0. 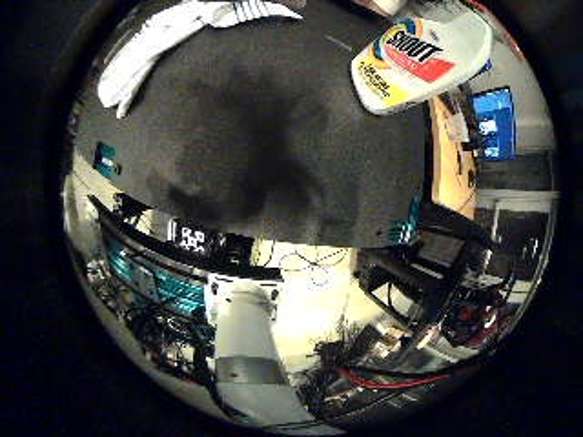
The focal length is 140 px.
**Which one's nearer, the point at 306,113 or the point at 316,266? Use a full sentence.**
Looking at the point at 306,113 and the point at 316,266, what sits nearer the lens is the point at 306,113.

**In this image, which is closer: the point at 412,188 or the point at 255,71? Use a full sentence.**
Of the point at 412,188 and the point at 255,71, nearest the camera position is the point at 255,71.

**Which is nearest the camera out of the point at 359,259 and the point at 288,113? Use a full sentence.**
Between the point at 359,259 and the point at 288,113, the one that comes first in depth is the point at 288,113.

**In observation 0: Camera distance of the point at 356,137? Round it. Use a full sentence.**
The camera depth at the point at 356,137 is 17 cm.

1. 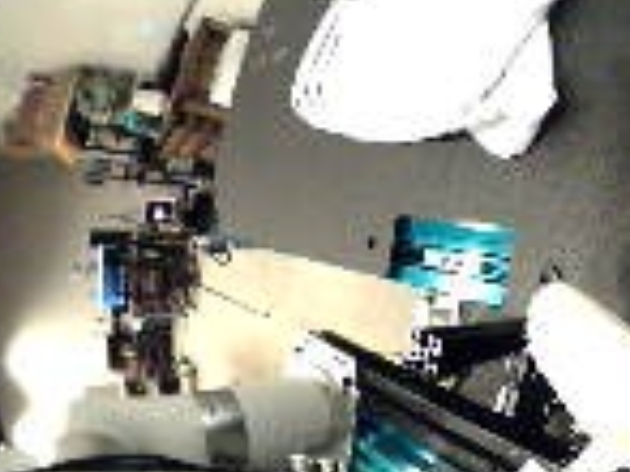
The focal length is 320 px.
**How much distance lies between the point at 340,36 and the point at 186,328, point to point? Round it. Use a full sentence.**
As the crow flies, the point at 340,36 to the point at 186,328 is 480 cm.

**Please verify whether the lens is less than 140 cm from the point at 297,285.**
no

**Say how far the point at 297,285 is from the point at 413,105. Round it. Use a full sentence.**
As the crow flies, the point at 297,285 to the point at 413,105 is 175 cm.

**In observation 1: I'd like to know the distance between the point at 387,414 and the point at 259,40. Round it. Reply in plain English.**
Straight-line distance, the point at 387,414 to the point at 259,40: 68 cm.

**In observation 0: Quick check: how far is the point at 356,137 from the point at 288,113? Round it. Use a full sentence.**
The real-world distance between the point at 356,137 and the point at 288,113 is approximately 9 cm.

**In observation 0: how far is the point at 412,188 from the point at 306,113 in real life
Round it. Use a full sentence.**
The distance from the point at 306,113 to the point at 412,188 is 22 cm.

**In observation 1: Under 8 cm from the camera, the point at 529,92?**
no

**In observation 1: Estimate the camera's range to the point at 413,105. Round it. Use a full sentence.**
Seen from the camera, the point at 413,105 lies at a depth of 22 cm.

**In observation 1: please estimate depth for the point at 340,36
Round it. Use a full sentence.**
The point at 340,36 sits 31 cm from the camera.

